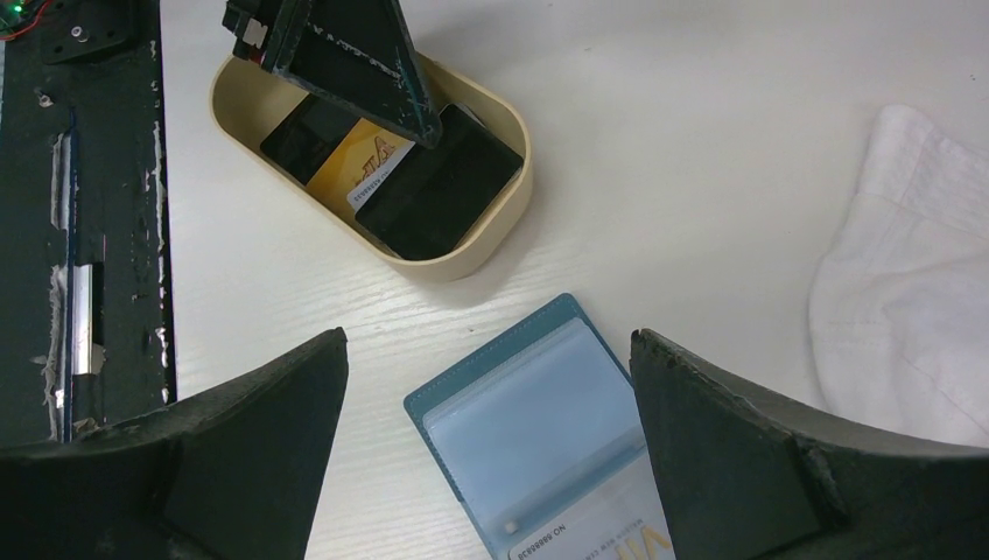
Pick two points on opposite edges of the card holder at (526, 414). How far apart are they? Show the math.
True size ≈ 8.4 cm
Opposite edges: (482, 348), (580, 497)
Size in the image = √((580 − 482)² + (497 − 348)²) = 178 px
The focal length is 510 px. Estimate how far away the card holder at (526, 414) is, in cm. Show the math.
Depth = focal length × true size / size in the image = 510 × 8.4 / 178 = 24.1 cm
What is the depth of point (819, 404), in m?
0.238
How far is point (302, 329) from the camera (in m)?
0.283
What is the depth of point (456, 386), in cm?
25.5
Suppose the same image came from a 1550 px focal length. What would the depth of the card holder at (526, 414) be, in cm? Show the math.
Depth = focal length × true size / size in the image = 1550 × 8.4 / 178 = 73.1 cm
